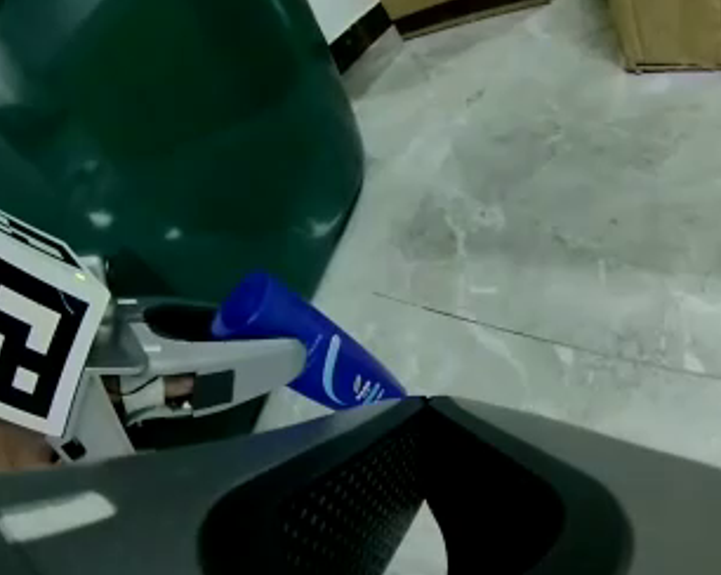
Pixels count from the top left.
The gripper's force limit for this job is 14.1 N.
What's the distance from my viewpoint to the bottle at 333,366? (Unit: centimetres) Reply in plain English.
24.5 cm from the camera.
So how far away from us is pixel 500,371 in this picture? (Unit: centimetres) Reply in plain English.
I'd estimate 27.9 cm.
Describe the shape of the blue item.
Long and rounded, like a flattened tube
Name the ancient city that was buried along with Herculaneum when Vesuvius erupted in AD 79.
Pompeii was buried by that eruption.
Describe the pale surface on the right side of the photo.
It is a light grey, marble-like surface with veins and a thin dark line across it.
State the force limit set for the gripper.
The gripper's force limit is 14.1 N.
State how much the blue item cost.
Can't tell from the photo
